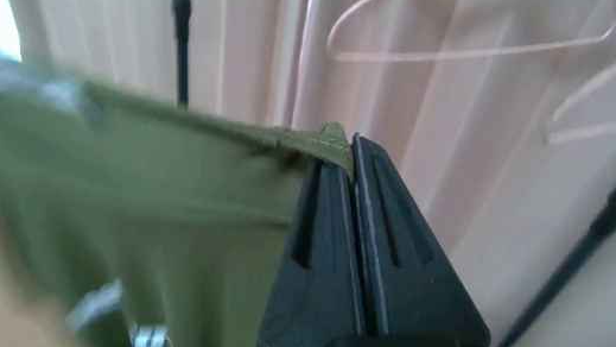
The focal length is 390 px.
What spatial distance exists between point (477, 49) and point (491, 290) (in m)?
0.594

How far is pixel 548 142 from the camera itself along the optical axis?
27.01 inches

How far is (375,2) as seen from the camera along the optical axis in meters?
0.704

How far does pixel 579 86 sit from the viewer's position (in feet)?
2.033

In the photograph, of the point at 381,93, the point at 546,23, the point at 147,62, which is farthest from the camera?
the point at 147,62

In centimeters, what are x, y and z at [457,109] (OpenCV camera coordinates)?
(29.1, -12.3, 73.9)

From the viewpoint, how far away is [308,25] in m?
0.789

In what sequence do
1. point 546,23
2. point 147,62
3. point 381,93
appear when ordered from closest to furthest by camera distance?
point 546,23 < point 381,93 < point 147,62

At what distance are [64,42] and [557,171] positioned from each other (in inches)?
54.80

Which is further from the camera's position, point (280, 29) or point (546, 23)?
point (280, 29)

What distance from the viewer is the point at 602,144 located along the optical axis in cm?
65.0

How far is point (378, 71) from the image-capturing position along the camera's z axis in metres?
0.771

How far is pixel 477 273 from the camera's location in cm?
92.4

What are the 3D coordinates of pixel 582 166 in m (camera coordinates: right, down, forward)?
(0.501, -0.012, 0.685)

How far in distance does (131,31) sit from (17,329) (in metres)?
0.806

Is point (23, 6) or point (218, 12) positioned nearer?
point (218, 12)

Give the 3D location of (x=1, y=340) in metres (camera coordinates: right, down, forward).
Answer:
(-0.739, 0.402, 0.949)

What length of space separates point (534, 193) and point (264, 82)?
0.628 meters

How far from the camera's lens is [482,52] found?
26.10 inches

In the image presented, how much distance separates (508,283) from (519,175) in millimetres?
305

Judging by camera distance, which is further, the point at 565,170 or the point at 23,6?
the point at 23,6

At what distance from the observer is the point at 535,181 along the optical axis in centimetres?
73.7

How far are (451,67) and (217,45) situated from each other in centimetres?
55.7
